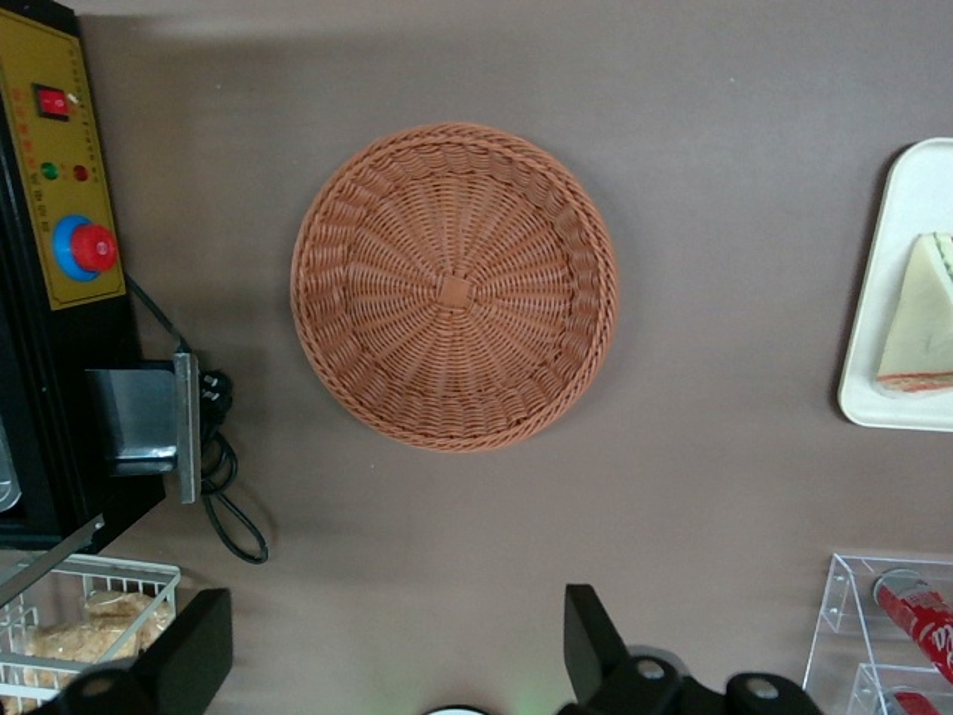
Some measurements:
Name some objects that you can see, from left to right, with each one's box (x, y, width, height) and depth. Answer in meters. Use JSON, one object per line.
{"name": "white wire basket", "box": [0, 556, 180, 158], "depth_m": 0.585}
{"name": "black machine", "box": [0, 0, 164, 551], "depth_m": 0.499}
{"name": "round wicker basket", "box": [292, 124, 326, 327], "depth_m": 0.549}
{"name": "clear acrylic rack", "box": [803, 554, 150, 161], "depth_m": 0.644}
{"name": "white rectangular plate", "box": [838, 139, 115, 293], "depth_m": 0.513}
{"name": "red soda can", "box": [873, 569, 80, 113], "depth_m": 0.577}

